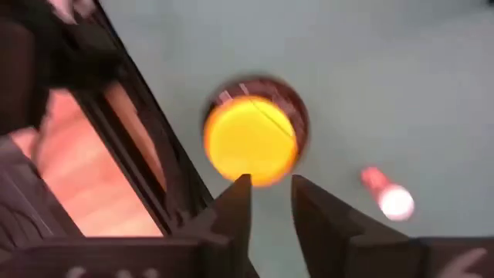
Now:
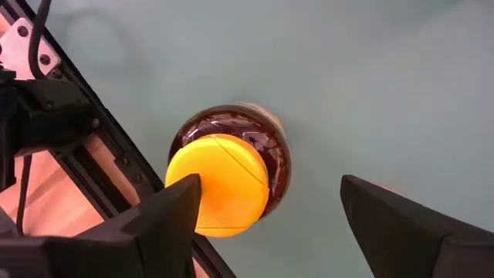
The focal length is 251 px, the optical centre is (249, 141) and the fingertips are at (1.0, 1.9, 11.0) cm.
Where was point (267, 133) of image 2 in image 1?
[292, 104]
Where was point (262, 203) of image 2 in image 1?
[292, 159]
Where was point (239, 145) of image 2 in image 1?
[273, 107]
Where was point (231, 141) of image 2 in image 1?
[266, 104]
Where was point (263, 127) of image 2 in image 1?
[289, 98]
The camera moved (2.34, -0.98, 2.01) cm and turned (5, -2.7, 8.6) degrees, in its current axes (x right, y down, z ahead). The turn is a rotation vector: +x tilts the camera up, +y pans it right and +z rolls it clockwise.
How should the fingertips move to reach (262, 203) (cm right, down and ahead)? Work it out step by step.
Same point in image 1: (292, 159)
Lens distortion: small
Corrected for the turn = (292, 159) rotated by (-5, 2.7, -8.6) degrees = (309, 174)
Disparity in x = 309 - 262 = 47 px
Pixels from centre = 309 - 249 = 60 px
Depth = (focal length * move right - pixels from centre * move ahead) / disparity = (251 * 2.34 - 60 * 2.01) / 47 = (587.34 - 120.6) / 47 = 466.74 / 47 = 9.9 cm
Right of the camera = (x - centre x) * depth / focal length = (262 - 249) * 9.9 / 251 = 0.5 cm
Down from the camera = (y - centre y) * depth / focal length = (203 - 141) * 9.9 / 251 = 2.4 cm
Offset = (right, down, depth) - fingertips = (0.5, 2.4, 9.9) - (1.0, 1.9, 11.0) = (-0.5, 0.5, -1.1) cm
Between the fingers? yes
